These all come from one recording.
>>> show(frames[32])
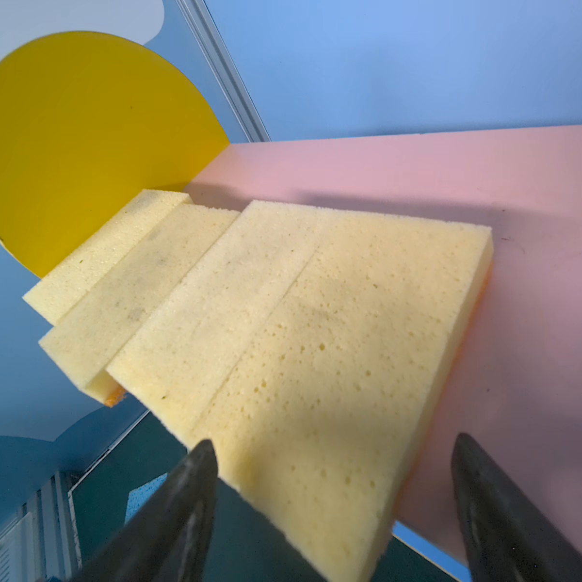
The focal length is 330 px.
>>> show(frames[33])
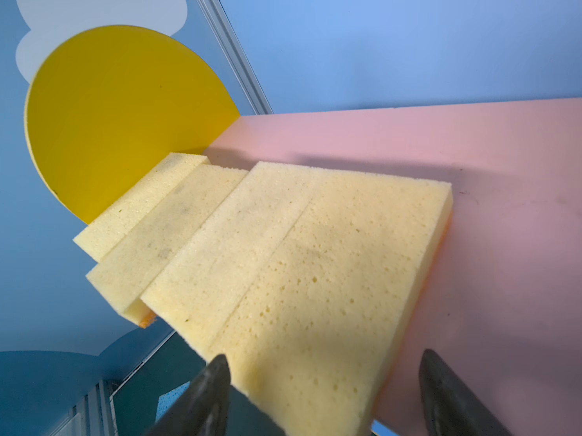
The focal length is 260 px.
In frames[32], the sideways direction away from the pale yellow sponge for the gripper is right.
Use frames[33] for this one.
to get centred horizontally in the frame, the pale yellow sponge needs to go right.
